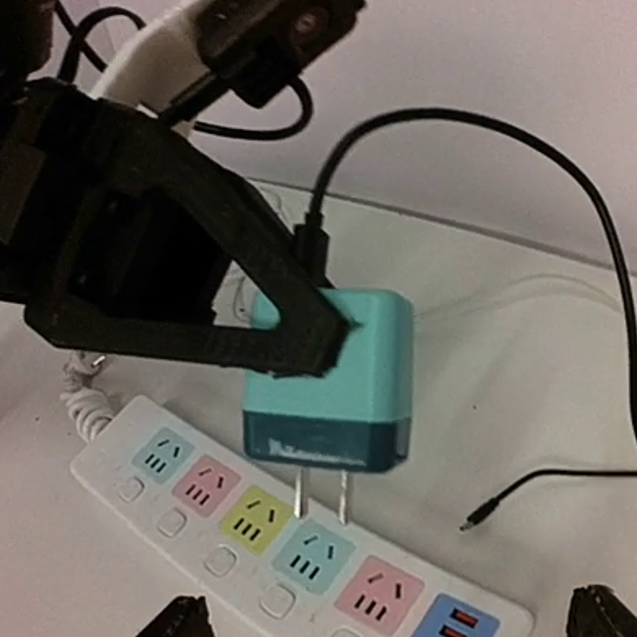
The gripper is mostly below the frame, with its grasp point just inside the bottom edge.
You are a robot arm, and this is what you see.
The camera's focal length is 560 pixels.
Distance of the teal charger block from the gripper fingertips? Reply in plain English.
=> It measures 2.3 inches.
